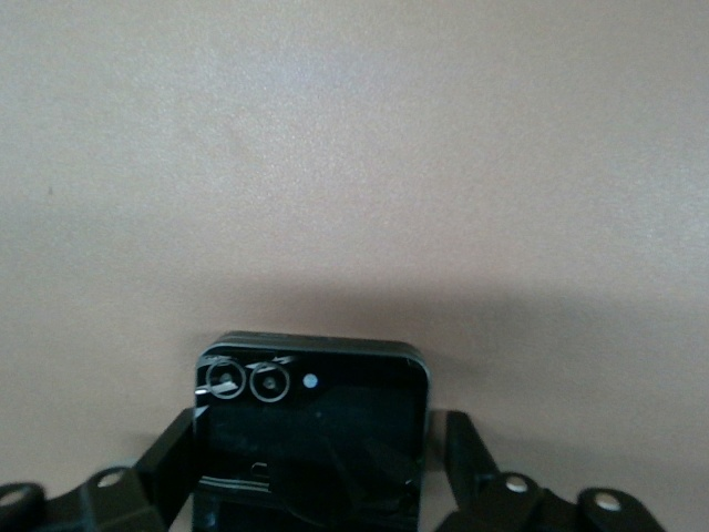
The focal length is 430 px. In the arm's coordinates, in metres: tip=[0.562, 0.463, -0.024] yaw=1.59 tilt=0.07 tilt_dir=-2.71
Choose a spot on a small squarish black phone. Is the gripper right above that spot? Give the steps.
Small squarish black phone: pixel (316, 433)
Going straight down, the gripper lands at: (329, 423)
Gap right in the picture: about -0.001 m
Gap up in the picture: about 0.013 m (measured in the arm's xy plane; from this camera angle, the point appears below the landing spot)
Picture right, in the arm's axes = (cos(yaw), sin(yaw)) = (cos(1.59), sin(1.59)) = (-0.019, 1.000)
Picture up, in the arm's axes = (-sin(yaw), cos(yaw)) = (-1.000, -0.019)
Move = gap right * picture right + gap up * picture up = -0.001 * (-0.019, 1.000) + 0.013 * (-1.000, -0.019) = (-0.013, -0.001) m
Goal = tip + move = (0.562, 0.463) + (-0.013, -0.001) = (0.549, 0.462) m
Distance to move = sqrt((-0.013)^2 + (-0.001)^2) = 0.013 m
Lined up (within 0.02 m)? 0.013 < 0.02, so yes
